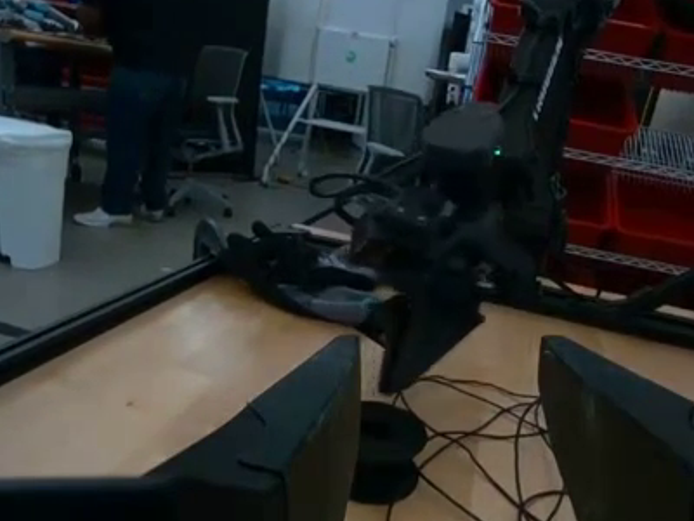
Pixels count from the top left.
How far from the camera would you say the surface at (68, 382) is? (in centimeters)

The surface at (68, 382) sits about 44.5 cm away.

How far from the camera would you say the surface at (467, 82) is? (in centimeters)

The surface at (467, 82) sits about 195.9 cm away.

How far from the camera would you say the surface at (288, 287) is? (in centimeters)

The surface at (288, 287) sits about 64.1 cm away.

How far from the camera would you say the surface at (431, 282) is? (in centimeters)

The surface at (431, 282) sits about 41.1 cm away.

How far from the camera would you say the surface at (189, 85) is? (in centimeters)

The surface at (189, 85) sits about 341.2 cm away.

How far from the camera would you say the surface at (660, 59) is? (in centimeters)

The surface at (660, 59) sits about 169.1 cm away.

